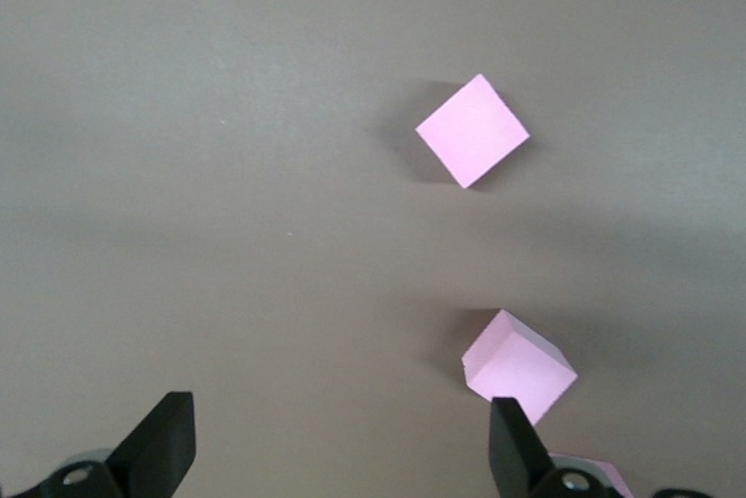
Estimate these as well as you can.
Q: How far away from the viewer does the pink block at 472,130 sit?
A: ~37.3 cm
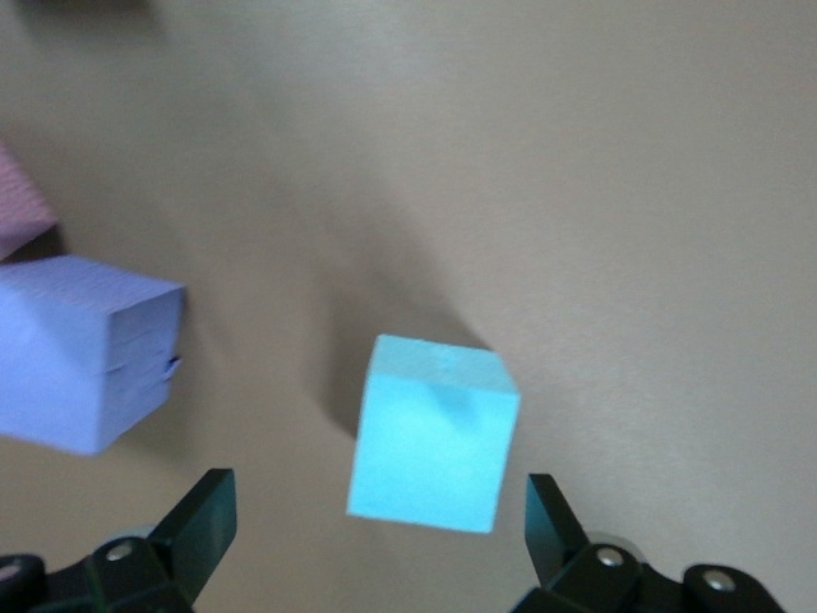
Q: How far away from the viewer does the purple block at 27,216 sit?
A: ~21.9 cm
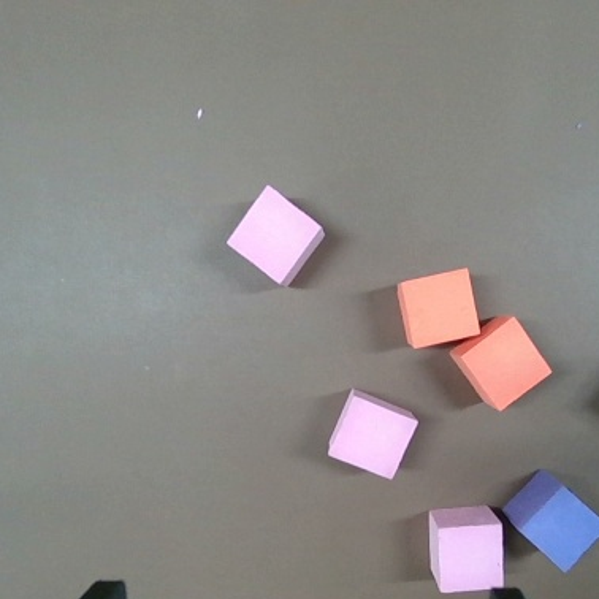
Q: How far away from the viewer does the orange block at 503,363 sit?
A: ~55.0 cm
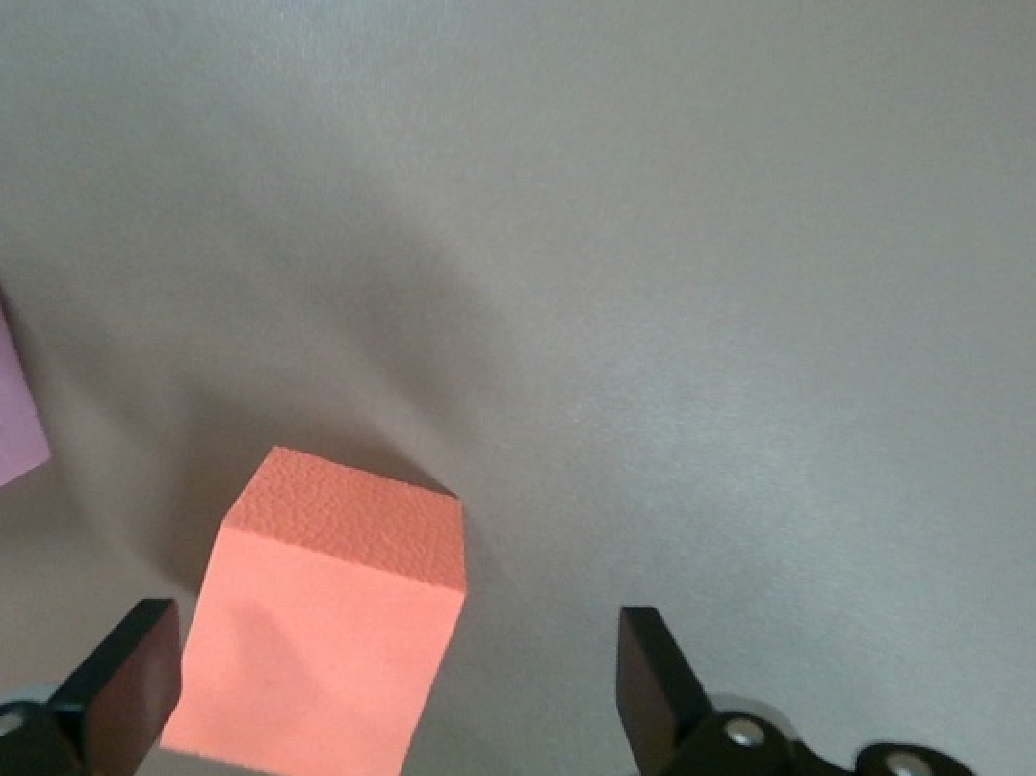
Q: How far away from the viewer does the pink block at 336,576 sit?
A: ~17.3 cm
